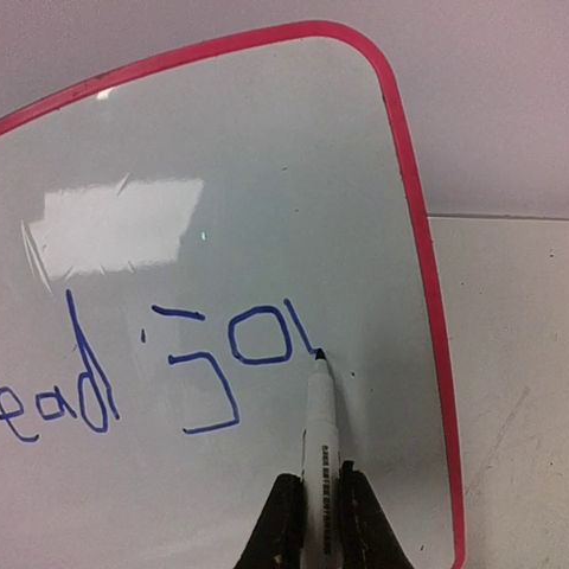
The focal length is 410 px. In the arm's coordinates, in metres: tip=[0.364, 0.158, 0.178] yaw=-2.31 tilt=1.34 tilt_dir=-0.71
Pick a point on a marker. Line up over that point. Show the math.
Marker: at (323, 554)
Going straight down, the gripper lands at: (327, 490)
Error right in the image ≈ 0.000 m
Error up in the image ≈ -0.020 m
Image right, in the arm's axes = (cos(yaw), sin(yaw)) = (cos(-2.31), sin(-2.31)) = (-0.674, -0.739)
Image up, in the arm's axes = (-sin(yaw), cos(yaw)) = (0.739, -0.674)
Move = error right × image right + error up × image up = 0.000 × (-0.674, -0.739) + (-0.020) × (0.739, -0.674) = (-0.015, 0.013) m
Target = tip + move = (0.364, 0.158) + (-0.015, 0.013) = (0.349, 0.171) m
Length of the move = √((-0.015)² + 0.013²) = 0.01985 m
Lined up before moving (within 0.02 m)? 0.01985 < 0.02, so yes
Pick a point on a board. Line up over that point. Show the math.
Board: at (199, 216)
Going straight down, the gripper lands at: (327, 490)
Error right in the image ≈ -0.034 m
Error up in the image ≈ 0.070 m
Image right, in the arm's axes = (cos(yaw), sin(yaw)) = (cos(-2.31), sin(-2.31)) = (-0.674, -0.739)
Image up, in the arm's axes = (-sin(yaw), cos(yaw)) = (0.739, -0.674)
Move = error right × image right + error up × image up = -0.034 × (-0.674, -0.739) + 0.070 × (0.739, -0.674) = (0.075, -0.022) m
Target = tip + move = (0.364, 0.158) + (0.075, -0.022) = (0.439, 0.136) m
Length of the move = √(0.075² + (-0.022)²) = 0.078 m
Lined up before moving (within 0.02 m)? 0.078 ≥ 0.02, so no
